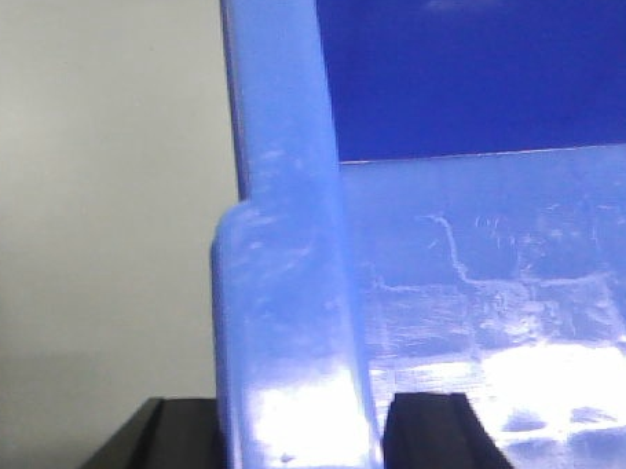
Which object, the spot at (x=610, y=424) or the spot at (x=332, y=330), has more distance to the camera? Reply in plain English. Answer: The spot at (x=610, y=424).
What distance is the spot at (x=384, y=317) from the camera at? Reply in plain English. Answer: I'd say 29.0 cm.
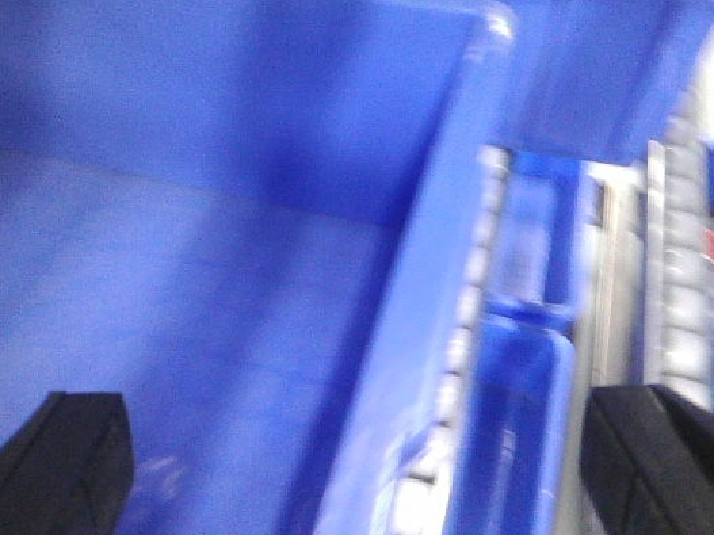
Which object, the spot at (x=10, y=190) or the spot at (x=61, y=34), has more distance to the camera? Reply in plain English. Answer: The spot at (x=10, y=190).
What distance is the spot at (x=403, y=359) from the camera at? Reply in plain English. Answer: I'd say 19.7 cm.
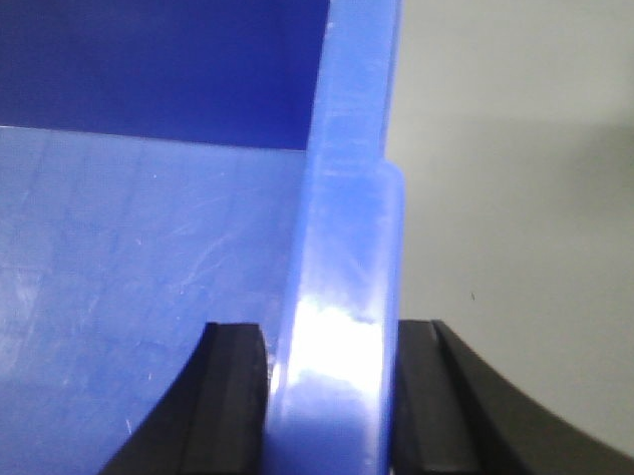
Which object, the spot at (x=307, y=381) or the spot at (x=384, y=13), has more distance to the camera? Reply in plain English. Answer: The spot at (x=384, y=13).
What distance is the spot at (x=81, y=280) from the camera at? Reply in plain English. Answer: I'd say 28.6 cm.
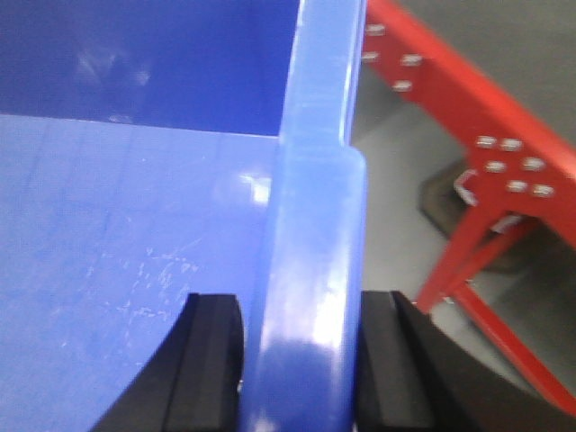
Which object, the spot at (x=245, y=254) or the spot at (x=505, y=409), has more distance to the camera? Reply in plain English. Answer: The spot at (x=245, y=254).
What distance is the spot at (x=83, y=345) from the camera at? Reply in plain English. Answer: I'd say 26.2 cm.
